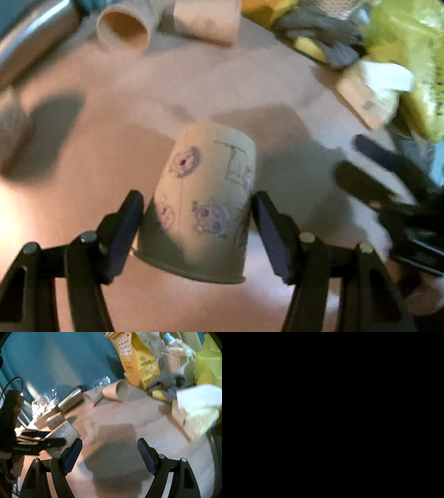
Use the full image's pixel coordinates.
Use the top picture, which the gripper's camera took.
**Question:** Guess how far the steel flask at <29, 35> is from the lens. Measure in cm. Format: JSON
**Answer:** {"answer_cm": 18.9}

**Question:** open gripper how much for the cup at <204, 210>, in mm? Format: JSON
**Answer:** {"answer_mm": 49}

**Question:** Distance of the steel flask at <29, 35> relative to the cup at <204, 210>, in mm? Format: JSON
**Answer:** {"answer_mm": 297}

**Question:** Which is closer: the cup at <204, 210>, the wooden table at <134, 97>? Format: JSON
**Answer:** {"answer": "cup"}

